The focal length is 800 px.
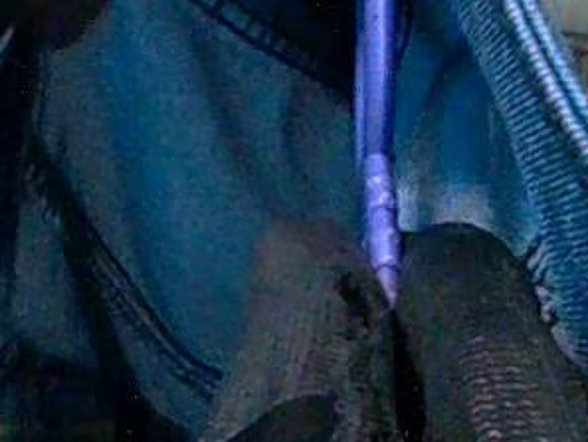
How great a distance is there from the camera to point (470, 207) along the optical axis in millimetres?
126

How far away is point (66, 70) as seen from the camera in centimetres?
19.9

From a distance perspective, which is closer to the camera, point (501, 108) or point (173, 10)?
point (501, 108)

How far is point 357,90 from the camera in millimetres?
107

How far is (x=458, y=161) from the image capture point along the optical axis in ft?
0.413

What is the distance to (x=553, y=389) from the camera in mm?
63

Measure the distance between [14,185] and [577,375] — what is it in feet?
0.556

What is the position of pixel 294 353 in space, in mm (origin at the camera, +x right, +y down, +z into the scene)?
(0, 11, 67)

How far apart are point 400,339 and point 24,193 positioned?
0.510 feet

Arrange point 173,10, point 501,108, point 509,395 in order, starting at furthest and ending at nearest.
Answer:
point 173,10 > point 501,108 > point 509,395

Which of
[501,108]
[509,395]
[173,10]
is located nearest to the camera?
[509,395]

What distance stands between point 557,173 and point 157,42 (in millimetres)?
125

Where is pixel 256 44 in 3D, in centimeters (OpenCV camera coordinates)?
(-0.9, -4.1, 18.2)

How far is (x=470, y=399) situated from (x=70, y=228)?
0.170 meters

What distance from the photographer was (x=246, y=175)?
19.6cm

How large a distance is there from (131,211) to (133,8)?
0.054 metres

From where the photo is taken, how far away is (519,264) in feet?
0.262

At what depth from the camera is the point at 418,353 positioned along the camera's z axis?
7.2cm

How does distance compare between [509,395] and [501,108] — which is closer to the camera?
[509,395]

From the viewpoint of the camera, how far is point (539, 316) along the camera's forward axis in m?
0.071

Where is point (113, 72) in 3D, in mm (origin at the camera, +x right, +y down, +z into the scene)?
(-45, -37, 196)

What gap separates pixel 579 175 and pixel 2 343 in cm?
16.9

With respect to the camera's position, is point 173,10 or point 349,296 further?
point 173,10
